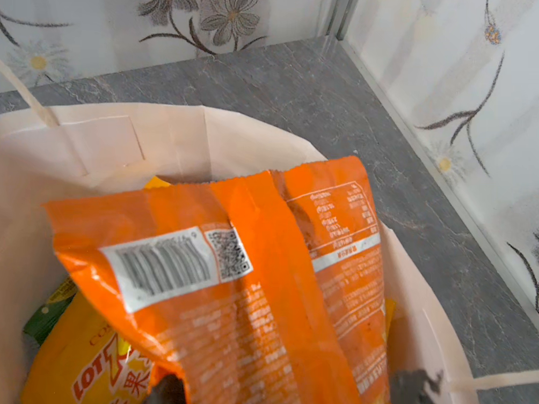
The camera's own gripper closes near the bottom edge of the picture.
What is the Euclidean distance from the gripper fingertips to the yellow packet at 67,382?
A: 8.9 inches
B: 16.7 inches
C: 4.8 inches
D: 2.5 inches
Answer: C
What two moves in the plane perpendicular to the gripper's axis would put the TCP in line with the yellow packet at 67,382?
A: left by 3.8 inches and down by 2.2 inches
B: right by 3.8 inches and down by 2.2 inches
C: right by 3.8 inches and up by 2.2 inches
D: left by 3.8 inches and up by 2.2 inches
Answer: A
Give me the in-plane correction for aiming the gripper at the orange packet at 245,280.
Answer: Left by 0.4 inches and up by 0.6 inches
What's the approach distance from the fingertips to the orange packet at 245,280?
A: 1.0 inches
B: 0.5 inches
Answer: A
